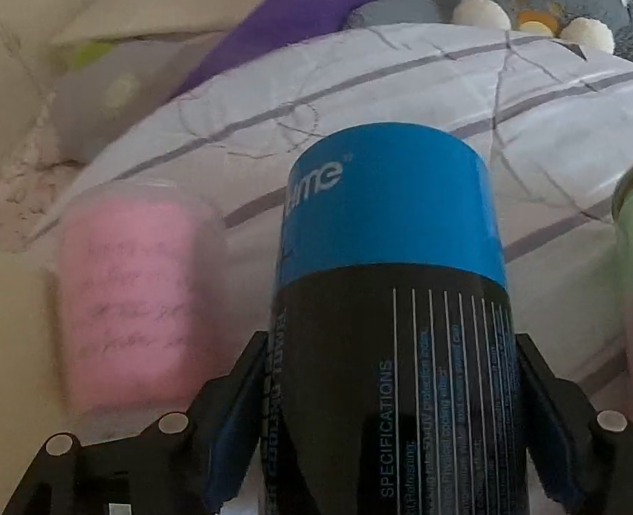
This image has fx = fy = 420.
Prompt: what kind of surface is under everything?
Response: it looks like white fabric with dark stripes and thin squiggly lines.

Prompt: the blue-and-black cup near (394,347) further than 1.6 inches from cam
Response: yes

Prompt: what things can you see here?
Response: a blue and black container, a pink container, black gripper fingers, striped fabric

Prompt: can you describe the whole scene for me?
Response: a black gripper is around a blue and black cylindrical container with printed text on it. a pink container with writing sits to its left, and part of a greenish object shows at the right edge. behind them is white fabric with dark stripes, with some purple and grey fabric at the top.

